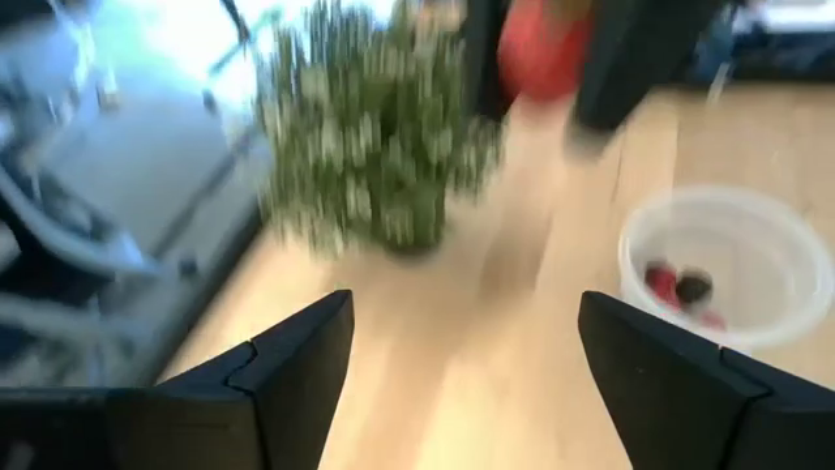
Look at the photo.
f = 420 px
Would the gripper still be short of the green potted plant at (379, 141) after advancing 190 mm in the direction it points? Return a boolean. False
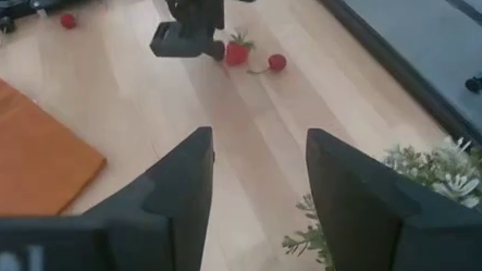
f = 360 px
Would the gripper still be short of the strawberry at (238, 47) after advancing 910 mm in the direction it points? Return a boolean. False
